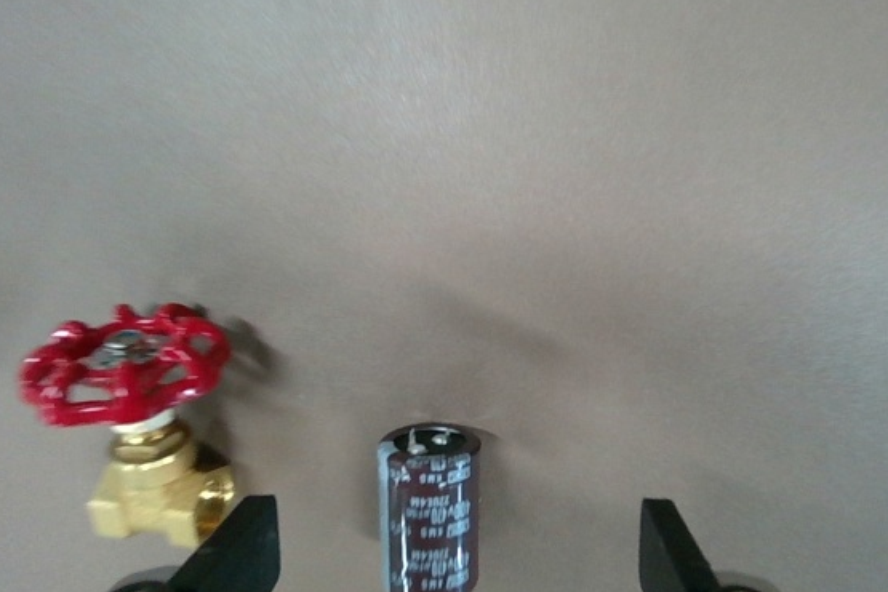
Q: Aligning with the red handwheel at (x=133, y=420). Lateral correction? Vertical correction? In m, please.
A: left 0.085 metres, then up 0.031 metres
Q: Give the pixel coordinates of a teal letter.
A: I don't see a teal letter.
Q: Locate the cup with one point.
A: I can't spot any cup.
